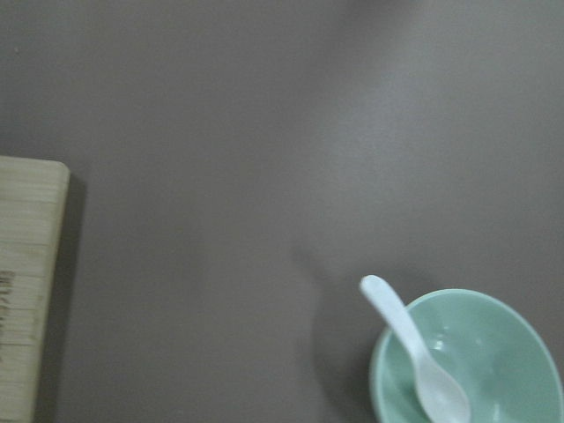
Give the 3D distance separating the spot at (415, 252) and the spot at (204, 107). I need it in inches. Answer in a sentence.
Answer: The distance from the spot at (415, 252) to the spot at (204, 107) is 8.7 inches.
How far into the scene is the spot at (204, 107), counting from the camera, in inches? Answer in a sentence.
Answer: The spot at (204, 107) sits 14.1 inches from the camera.
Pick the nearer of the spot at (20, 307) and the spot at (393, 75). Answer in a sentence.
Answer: Depth-wise, of the spot at (20, 307) and the spot at (393, 75), the nearer is the spot at (20, 307).
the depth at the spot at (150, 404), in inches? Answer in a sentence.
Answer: The estimated depth of the spot at (150, 404) from the camera is 10.9 inches.
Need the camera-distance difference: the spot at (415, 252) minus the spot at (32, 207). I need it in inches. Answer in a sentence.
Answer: The front-to-back separation from the spot at (32, 207) back to the spot at (415, 252) is 3.2 inches.
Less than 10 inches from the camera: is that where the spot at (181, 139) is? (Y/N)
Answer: N
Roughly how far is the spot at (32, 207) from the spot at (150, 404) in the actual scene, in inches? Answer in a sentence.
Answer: The real-world distance between the spot at (32, 207) and the spot at (150, 404) is approximately 6.0 inches.
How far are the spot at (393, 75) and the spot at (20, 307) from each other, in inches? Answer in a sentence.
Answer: Between the spot at (393, 75) and the spot at (20, 307), the distance is 14.3 inches.
